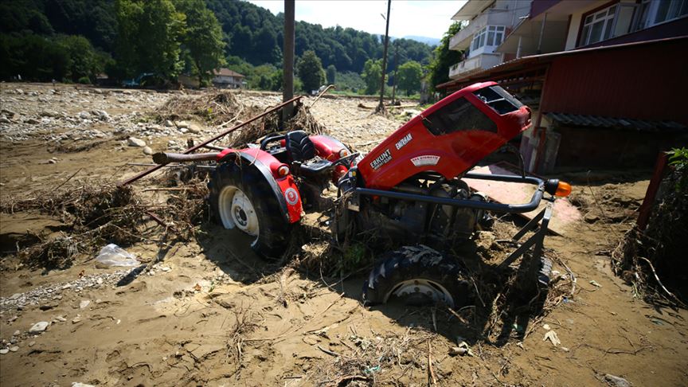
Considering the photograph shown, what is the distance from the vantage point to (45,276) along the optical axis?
11.8 ft

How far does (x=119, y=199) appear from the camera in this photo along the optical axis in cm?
460

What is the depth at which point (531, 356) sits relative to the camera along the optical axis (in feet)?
7.01

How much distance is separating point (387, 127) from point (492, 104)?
40.5 feet

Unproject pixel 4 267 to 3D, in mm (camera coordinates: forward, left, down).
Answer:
(3738, 3962, 859)

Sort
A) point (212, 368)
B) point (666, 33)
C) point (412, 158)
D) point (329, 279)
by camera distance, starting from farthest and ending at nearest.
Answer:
point (666, 33) > point (329, 279) > point (412, 158) > point (212, 368)

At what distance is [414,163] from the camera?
2658 mm

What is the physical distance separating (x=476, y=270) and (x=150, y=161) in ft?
23.6

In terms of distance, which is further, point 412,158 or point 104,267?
point 104,267

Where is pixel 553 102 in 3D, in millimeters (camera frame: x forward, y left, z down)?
(7344, -4808, -2089)

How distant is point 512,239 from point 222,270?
3.14m

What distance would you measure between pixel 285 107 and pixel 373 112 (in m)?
13.4

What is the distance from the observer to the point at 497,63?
2141 cm

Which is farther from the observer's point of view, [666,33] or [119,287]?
[666,33]

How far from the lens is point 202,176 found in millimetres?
5430

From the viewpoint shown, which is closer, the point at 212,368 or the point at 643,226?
the point at 212,368

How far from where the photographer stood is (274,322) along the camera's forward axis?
2.68 meters

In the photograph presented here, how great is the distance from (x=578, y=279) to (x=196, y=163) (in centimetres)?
541

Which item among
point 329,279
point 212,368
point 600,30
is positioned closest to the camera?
point 212,368

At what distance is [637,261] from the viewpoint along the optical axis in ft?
10.4

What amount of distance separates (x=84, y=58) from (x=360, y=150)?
166 ft

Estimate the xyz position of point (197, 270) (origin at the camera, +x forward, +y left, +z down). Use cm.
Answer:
(374, 172, 90)

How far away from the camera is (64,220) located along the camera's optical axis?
4324 millimetres
